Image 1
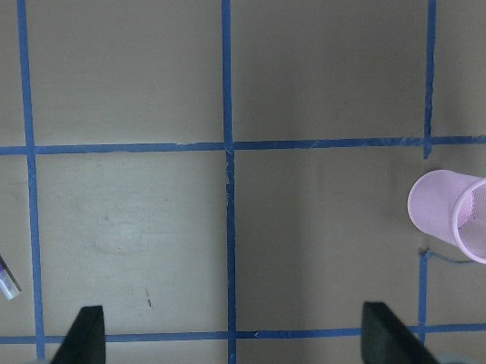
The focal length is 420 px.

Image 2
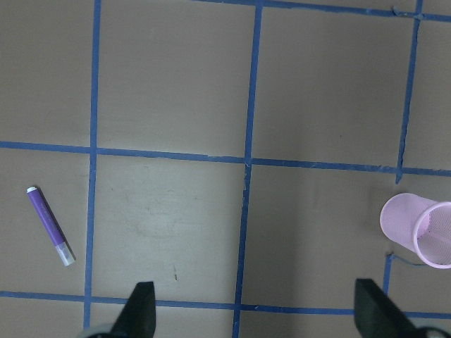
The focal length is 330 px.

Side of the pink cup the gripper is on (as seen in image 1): left
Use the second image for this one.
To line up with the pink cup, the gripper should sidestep right.
